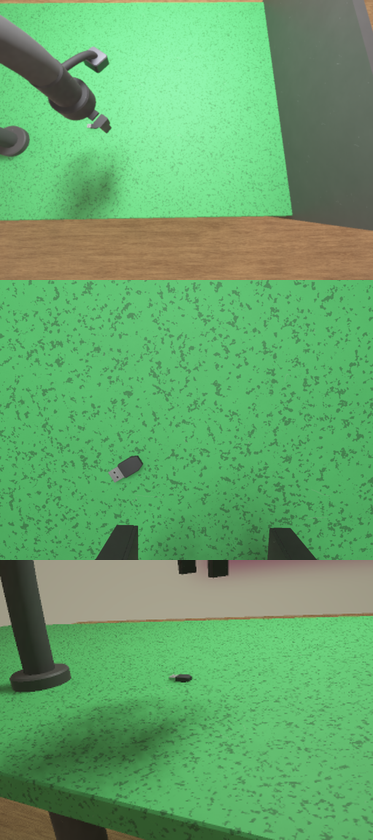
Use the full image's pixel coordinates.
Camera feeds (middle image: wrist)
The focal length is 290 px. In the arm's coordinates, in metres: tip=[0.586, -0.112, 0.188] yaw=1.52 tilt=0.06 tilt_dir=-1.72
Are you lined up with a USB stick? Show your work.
USB stick: pixel (126, 468)
Where the gripper would land: (202, 460)
Error right in the image ≈ -0.073 m
Error up in the image ≈ -0.009 m
Image right, in the arm's axes = (cos(yaw), sin(yaw)) = (cos(1.52), sin(1.52)) = (0.051, 0.999)
Image up, in the arm's axes = (-sin(yaw), cos(yaw)) = (-0.999, 0.051)
Move = error right × image right + error up × image up = -0.073 × (0.051, 0.999) + (-0.009) × (-0.999, 0.051) = (0.005, -0.073) m
Target = tip + move = (0.586, -0.112) + (0.005, -0.073) = (0.591, -0.185) m
Distance to move = √(0.005² + (-0.073)²) = 0.073 m
Lined up (within 0.02 m)? 0.073 ≥ 0.02, so no
